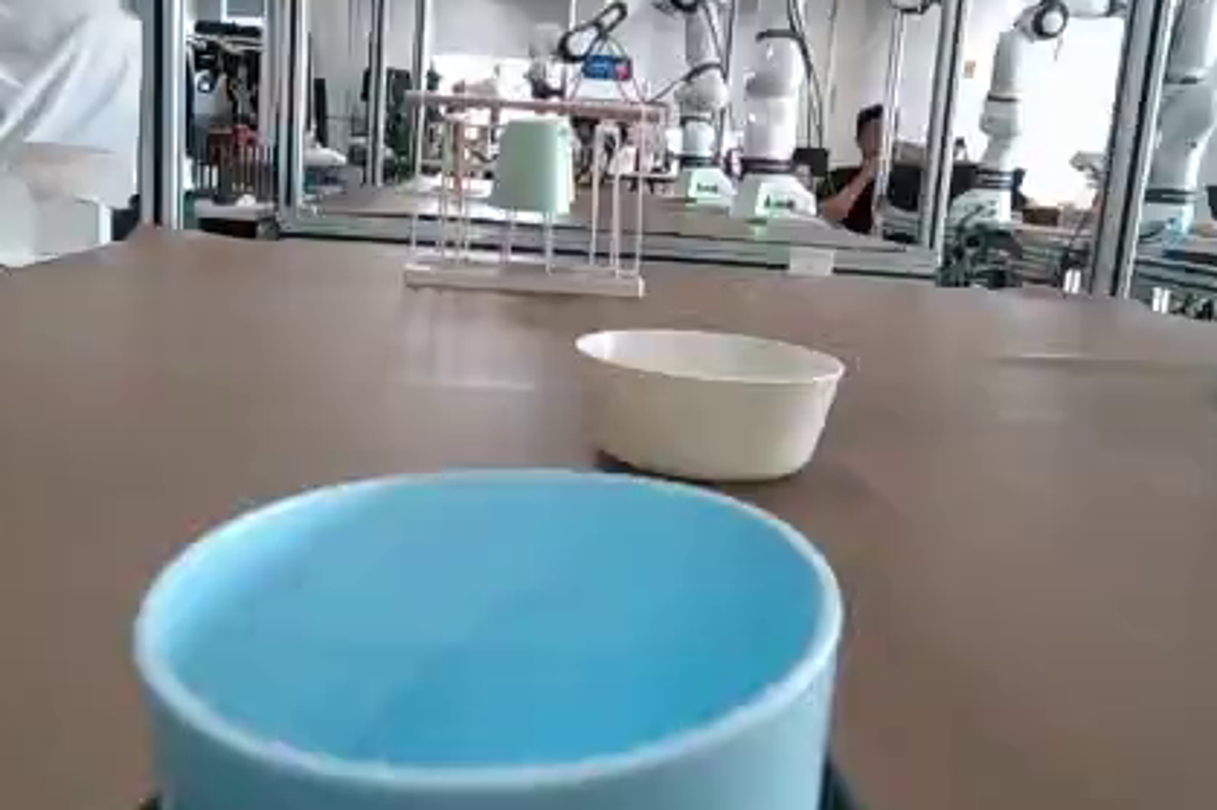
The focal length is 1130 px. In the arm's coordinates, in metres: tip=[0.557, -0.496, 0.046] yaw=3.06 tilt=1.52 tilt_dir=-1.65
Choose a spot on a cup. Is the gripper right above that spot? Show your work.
Cup: at (495, 735)
Spot straight below the gripper: (526, 738)
Gap right in the image ≈ -0.003 m
Gap up in the image ≈ -0.006 m
Image right, in the arm's axes = (cos(yaw), sin(yaw)) = (cos(3.06), sin(3.06)) = (-0.997, 0.082)
Image up, in the arm's axes = (-sin(yaw), cos(yaw)) = (-0.082, -0.997)
Move = gap right · image right + gap up · image up = -0.003 · (-0.997, 0.082) + (-0.006) · (-0.082, -0.997) = (0.003, 0.006) m
Target = tip + move = (0.557, -0.496) + (0.003, 0.006) = (0.560, -0.490) m
Distance to move = √(0.003² + 0.006²) = 0.007 m
Lined up (within 0.02 m)? 0.007 < 0.02, so yes
